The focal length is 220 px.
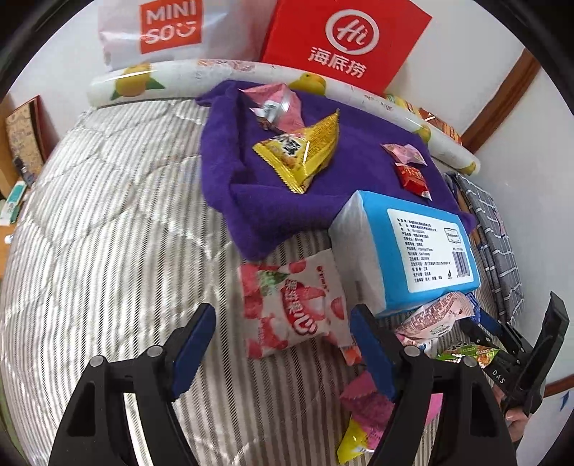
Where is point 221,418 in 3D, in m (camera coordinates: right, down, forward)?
(-0.041, 0.112, 0.110)

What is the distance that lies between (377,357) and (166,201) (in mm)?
187

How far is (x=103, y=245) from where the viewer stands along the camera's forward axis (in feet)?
0.442

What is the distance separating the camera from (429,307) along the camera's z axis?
142 millimetres

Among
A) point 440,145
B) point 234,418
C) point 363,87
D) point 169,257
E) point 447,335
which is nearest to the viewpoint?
point 234,418

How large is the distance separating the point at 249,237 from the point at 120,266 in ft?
0.340

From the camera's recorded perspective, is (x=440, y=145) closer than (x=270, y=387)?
No

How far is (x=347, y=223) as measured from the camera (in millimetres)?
164

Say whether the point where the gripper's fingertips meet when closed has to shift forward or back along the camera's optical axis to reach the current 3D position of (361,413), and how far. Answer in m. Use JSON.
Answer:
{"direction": "back", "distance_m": 0.035}

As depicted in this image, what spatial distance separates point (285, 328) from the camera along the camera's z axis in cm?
13.2

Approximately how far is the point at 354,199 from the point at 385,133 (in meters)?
0.254

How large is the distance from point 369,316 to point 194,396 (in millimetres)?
120

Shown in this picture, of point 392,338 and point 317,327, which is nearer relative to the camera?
point 392,338

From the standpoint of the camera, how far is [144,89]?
0.193 m

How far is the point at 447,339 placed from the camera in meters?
0.187

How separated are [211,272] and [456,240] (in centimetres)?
22.3

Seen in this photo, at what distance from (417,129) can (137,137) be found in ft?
1.480

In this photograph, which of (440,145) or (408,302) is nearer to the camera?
(408,302)

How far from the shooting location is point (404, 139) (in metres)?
0.315

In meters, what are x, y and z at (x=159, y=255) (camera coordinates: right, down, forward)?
(-0.093, 0.004, 0.148)

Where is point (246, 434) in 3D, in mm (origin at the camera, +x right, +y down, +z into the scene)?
(-25, 126, 108)

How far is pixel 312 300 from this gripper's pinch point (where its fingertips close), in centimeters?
2.4

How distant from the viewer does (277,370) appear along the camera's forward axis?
136mm

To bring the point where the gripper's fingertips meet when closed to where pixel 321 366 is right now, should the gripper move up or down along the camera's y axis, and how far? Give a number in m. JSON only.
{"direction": "down", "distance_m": 0.051}

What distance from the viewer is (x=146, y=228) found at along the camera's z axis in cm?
15.3

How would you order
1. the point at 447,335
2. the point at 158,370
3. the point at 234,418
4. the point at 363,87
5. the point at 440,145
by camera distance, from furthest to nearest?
1. the point at 440,145
2. the point at 363,87
3. the point at 447,335
4. the point at 234,418
5. the point at 158,370

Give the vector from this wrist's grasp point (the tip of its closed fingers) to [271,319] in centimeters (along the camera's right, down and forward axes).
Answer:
(-0.7, 1.0, 0.6)
